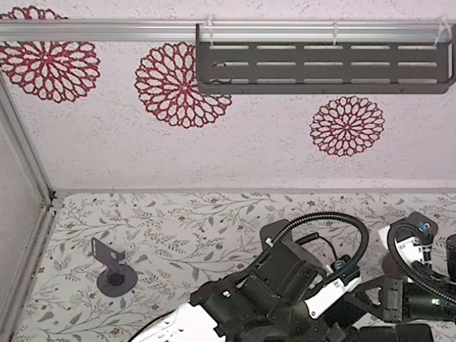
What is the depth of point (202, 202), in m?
1.223
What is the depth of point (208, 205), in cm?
122.0
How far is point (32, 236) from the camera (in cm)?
121.9
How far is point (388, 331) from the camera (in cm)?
98.4
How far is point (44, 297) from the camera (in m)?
1.046
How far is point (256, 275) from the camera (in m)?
0.608
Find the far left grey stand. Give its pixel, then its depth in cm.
(118, 279), 106.4 cm
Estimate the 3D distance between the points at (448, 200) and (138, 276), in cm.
76.1
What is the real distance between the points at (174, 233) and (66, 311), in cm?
28.9
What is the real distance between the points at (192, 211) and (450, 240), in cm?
69.9
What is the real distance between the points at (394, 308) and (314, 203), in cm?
57.8
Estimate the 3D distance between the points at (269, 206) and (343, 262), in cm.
57.3
